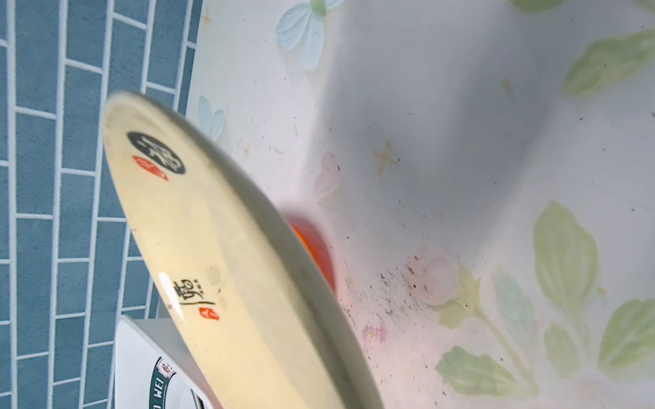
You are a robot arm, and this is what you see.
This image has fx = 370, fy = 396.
- what depth is the surface at (x=444, y=211) at
- approx. 23.2 centimeters
- Which is farther away in this picture, the surface at (x=226, y=278) or the surface at (x=336, y=276)?
- the surface at (x=336, y=276)
- How far does the surface at (x=195, y=279) lie from the point of view of this shot?
- approx. 18.3 centimeters
